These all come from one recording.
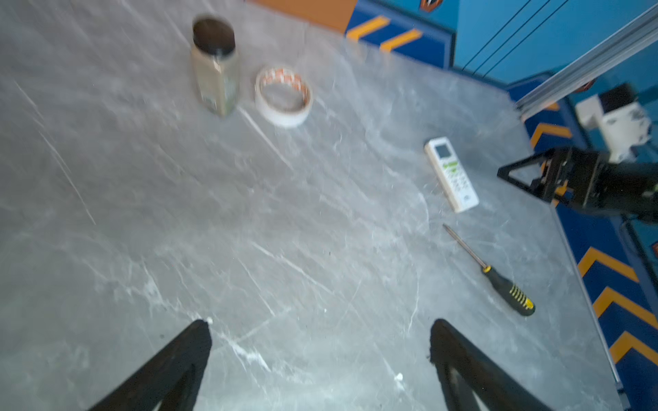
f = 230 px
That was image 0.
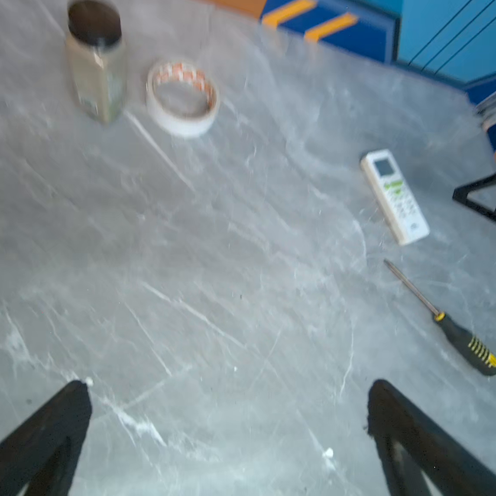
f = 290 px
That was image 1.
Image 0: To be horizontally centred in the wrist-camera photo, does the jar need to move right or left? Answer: right
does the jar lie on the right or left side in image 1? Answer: left
